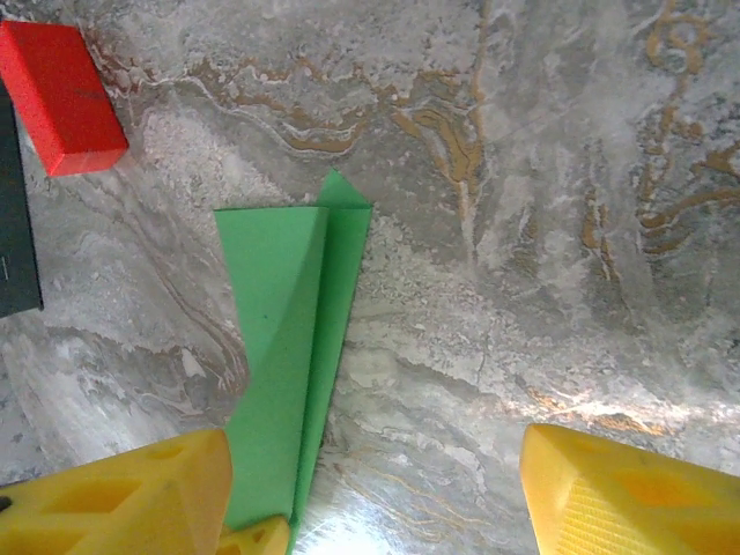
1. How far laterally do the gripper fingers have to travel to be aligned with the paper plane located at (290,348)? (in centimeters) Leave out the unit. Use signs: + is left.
+3.1
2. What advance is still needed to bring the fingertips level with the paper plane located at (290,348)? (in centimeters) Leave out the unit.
7.1
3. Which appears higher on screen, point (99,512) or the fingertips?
the fingertips
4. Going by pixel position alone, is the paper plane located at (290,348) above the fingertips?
yes
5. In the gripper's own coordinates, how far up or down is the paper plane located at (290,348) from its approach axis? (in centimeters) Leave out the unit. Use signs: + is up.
-2.3
